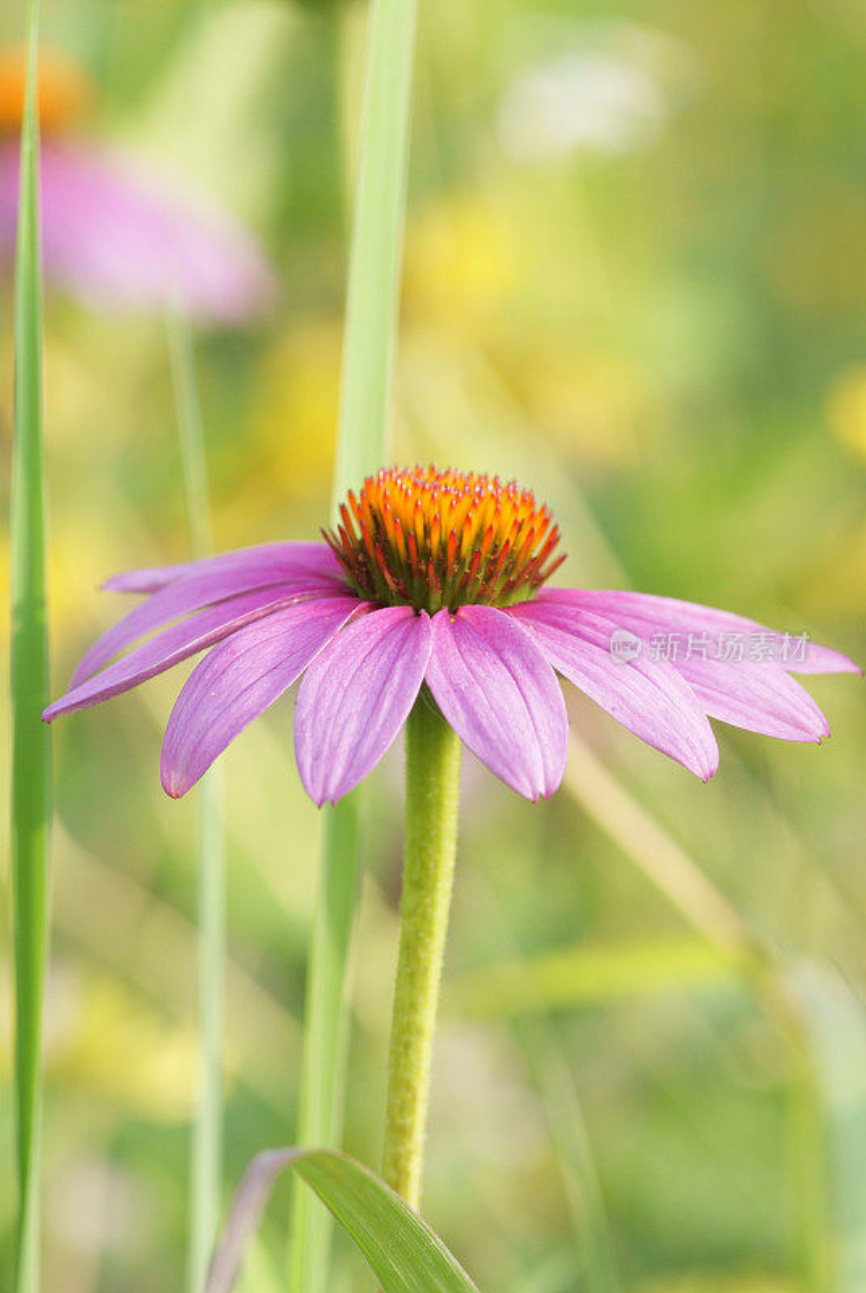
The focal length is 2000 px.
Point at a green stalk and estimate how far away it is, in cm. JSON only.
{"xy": [422, 938], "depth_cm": 23.7}
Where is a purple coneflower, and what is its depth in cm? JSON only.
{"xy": [438, 642], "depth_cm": 24.0}
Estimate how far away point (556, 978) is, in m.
0.347
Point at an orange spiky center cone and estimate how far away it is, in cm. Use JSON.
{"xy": [443, 539], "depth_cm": 26.1}
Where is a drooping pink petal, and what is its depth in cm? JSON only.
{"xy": [172, 650], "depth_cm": 23.7}
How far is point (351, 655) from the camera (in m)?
0.233
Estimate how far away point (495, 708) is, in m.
0.226
